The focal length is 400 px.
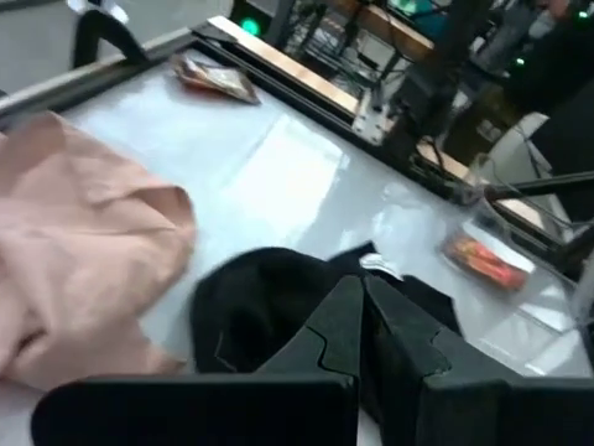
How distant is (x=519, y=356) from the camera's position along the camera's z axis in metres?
0.471

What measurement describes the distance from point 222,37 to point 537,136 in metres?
4.280

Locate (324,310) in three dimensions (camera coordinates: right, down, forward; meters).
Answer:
(0.006, 0.018, 0.081)

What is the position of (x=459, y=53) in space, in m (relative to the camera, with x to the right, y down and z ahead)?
(0.220, -0.228, 0.524)

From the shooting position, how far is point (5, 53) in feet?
5.948

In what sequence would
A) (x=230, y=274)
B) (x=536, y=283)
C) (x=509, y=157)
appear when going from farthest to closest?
1. (x=509, y=157)
2. (x=536, y=283)
3. (x=230, y=274)

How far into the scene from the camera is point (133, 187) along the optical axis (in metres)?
0.358

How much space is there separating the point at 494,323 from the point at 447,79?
338 millimetres

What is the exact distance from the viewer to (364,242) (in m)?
0.499

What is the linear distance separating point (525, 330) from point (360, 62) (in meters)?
2.879

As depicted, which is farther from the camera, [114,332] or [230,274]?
[230,274]

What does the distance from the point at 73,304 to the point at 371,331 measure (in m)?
0.228

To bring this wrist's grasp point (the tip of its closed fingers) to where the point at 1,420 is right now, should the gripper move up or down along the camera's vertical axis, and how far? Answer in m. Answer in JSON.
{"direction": "down", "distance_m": 0.093}

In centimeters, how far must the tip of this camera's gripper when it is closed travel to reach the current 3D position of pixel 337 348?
4.4

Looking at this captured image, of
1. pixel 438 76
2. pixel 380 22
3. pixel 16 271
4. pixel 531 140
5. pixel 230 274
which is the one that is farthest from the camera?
pixel 531 140

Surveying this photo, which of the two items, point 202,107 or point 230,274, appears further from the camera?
point 202,107

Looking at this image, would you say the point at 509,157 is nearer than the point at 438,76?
No

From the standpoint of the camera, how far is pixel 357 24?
5.079 feet

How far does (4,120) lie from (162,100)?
0.596 ft

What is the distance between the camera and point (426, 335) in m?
0.069

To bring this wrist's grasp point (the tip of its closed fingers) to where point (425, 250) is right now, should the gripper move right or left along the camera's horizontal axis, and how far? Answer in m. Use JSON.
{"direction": "right", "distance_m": 0.158}

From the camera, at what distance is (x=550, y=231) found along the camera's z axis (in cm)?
72.5

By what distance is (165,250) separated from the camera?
13.37 inches

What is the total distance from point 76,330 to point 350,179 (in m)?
0.418

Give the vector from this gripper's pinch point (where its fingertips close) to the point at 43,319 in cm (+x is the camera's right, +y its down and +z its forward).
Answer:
(-16.1, 3.4, 12.7)

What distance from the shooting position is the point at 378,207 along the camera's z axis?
565 millimetres

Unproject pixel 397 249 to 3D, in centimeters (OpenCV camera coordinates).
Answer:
(13.3, 3.5, 51.7)
